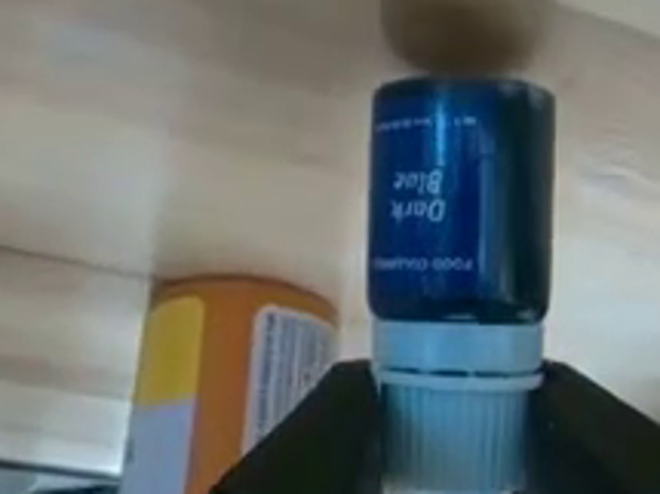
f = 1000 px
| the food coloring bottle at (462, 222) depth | 96 mm |
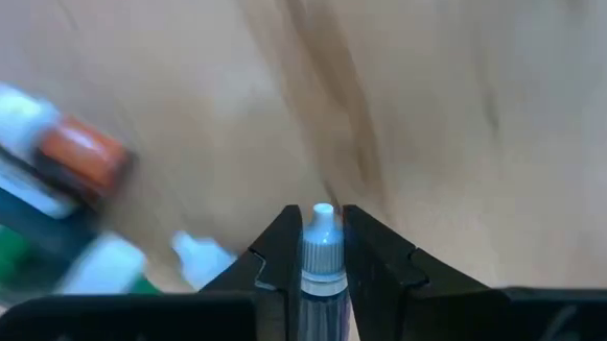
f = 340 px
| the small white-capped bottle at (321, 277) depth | 98 mm |
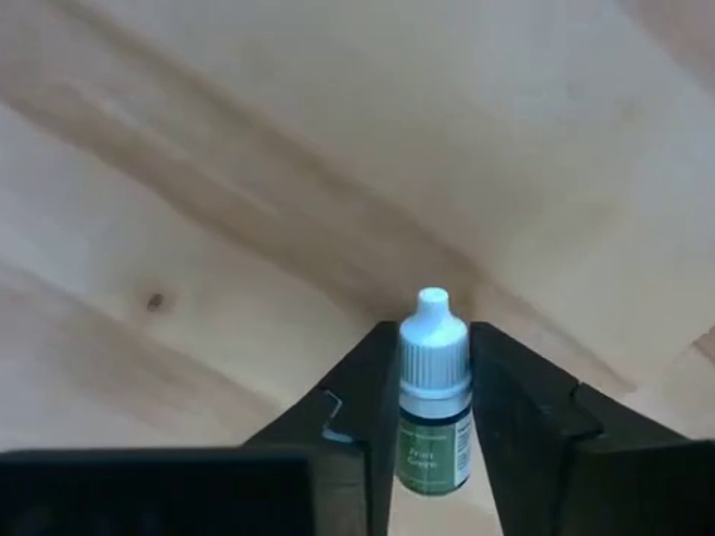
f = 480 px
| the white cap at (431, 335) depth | 97 mm |
